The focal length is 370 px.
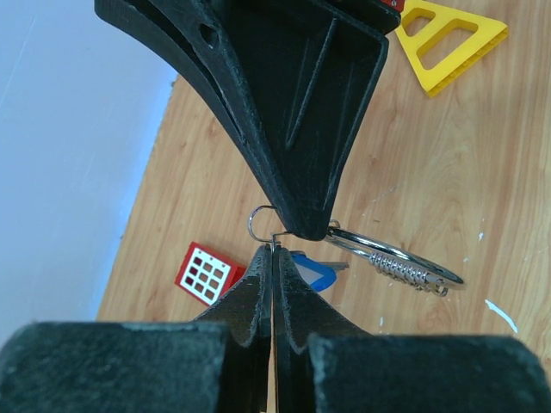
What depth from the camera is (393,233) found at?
15.45 inches

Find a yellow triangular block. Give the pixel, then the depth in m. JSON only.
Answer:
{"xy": [450, 36], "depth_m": 0.420}

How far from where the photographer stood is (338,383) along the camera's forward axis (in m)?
0.03

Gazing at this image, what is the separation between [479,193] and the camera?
355 mm

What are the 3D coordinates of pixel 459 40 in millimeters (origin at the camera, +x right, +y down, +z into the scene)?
(205, -186, 412)

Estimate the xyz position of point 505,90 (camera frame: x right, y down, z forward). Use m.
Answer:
(0.230, -0.116, 0.368)

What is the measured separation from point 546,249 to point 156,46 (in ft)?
1.11

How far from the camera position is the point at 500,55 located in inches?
15.02

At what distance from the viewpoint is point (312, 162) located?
13.8cm

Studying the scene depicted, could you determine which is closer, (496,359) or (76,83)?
(496,359)

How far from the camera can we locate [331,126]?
0.14 m

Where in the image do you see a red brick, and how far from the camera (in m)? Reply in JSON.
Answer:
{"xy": [205, 272], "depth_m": 0.485}

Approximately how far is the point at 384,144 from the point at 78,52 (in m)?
0.52

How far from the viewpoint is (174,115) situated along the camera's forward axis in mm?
693

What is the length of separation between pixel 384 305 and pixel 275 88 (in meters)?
0.30

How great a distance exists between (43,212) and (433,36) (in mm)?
610

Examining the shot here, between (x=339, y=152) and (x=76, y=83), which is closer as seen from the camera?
(x=339, y=152)

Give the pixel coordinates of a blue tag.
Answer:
(312,272)

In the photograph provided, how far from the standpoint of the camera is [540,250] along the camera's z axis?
12.36 inches

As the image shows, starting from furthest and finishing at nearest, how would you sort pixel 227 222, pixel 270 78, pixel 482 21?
1. pixel 227 222
2. pixel 482 21
3. pixel 270 78

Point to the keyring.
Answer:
(397, 259)
